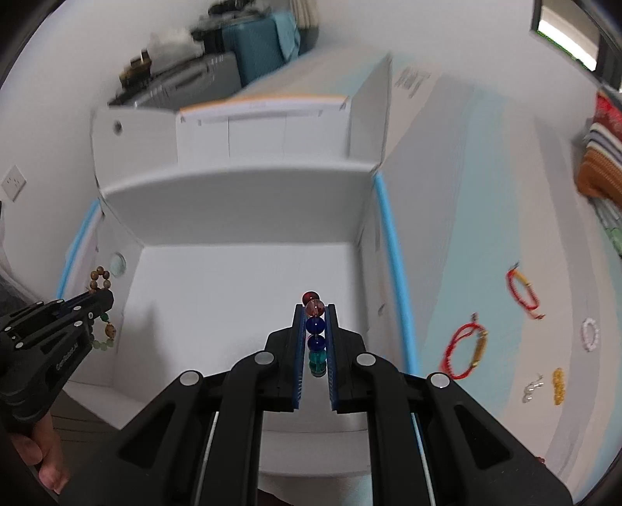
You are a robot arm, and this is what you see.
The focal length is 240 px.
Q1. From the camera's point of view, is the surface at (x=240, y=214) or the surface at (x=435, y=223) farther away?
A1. The surface at (x=435, y=223)

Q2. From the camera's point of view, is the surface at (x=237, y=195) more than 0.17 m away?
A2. Yes

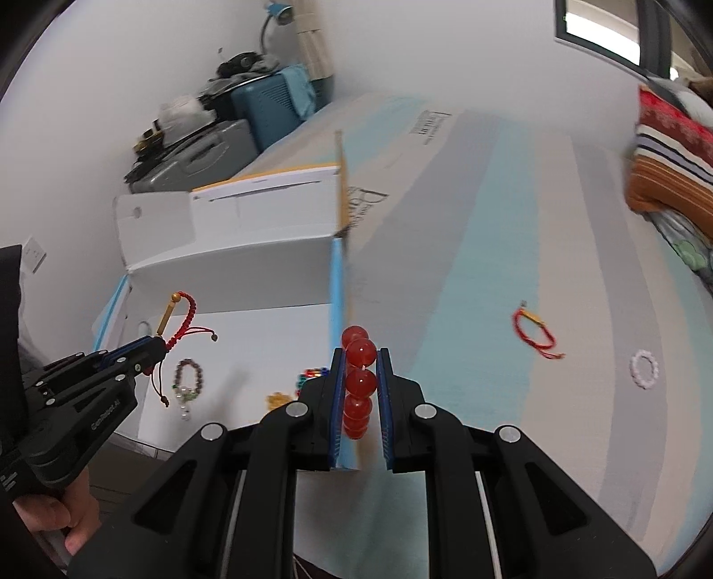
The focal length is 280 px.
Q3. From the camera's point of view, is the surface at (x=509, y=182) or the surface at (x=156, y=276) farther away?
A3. The surface at (x=509, y=182)

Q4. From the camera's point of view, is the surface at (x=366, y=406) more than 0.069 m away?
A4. Yes

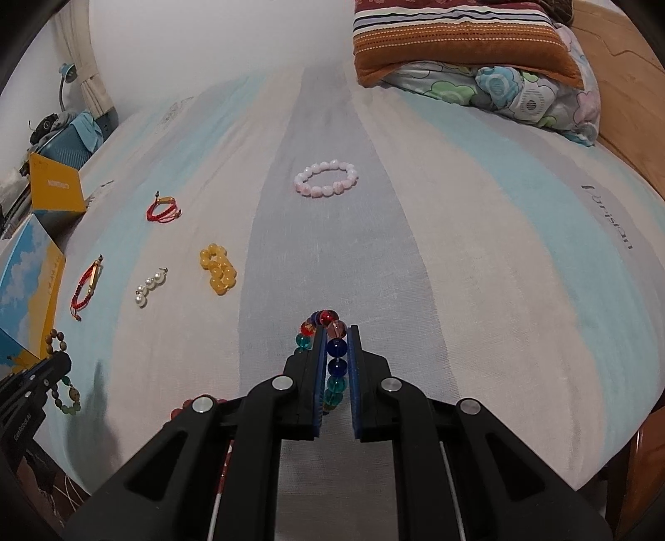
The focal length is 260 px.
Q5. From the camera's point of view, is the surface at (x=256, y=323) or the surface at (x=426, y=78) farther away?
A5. The surface at (x=426, y=78)

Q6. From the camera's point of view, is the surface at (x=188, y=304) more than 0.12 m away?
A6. Yes

